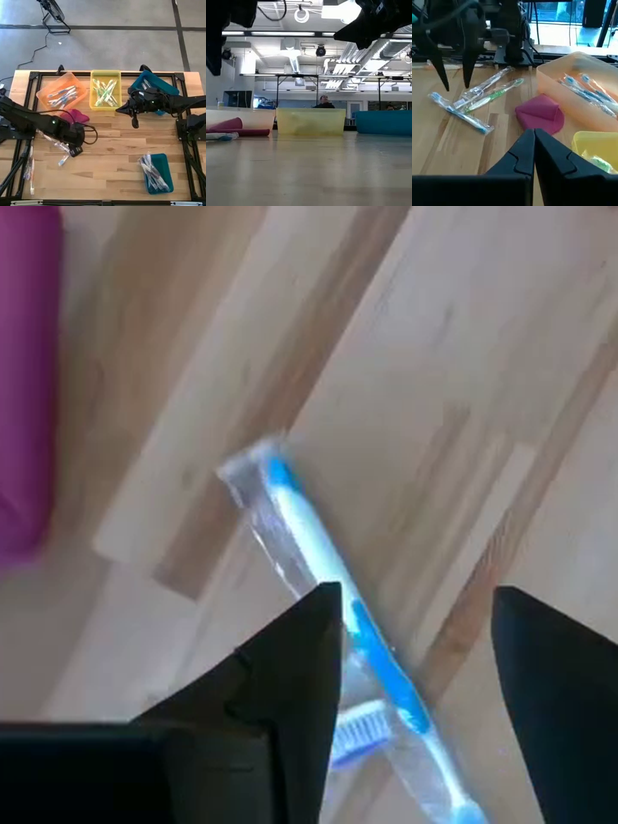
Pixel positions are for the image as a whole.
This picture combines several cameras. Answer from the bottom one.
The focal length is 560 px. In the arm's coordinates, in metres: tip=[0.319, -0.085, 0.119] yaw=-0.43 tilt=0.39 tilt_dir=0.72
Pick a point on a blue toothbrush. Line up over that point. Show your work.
Blue toothbrush: at (313, 558)
Where the gripper would land: (344, 571)
Offset right in the image ≈ -0.012 m
Offset up in the image ≈ 0.005 m
Image right, in the arm's axes = (cos(yaw), sin(yaw)) = (cos(-0.43), sin(-0.43)) = (0.909, -0.417)
Image up, in the arm's axes = (-sin(yaw), cos(yaw)) = (0.417, 0.909)
Move = offset right × image right + offset up × image up = -0.012 × (0.909, -0.417) + 0.005 × (0.417, 0.909) = (-0.009, 0.010) m
Target = tip + move = (0.319, -0.085) + (-0.009, 0.010) = (0.310, -0.075) m
Distance to move = √((-0.009)² + 0.010²) = 0.013 m
Lined up already (within 0.02 m)? 0.013 < 0.02, so yes
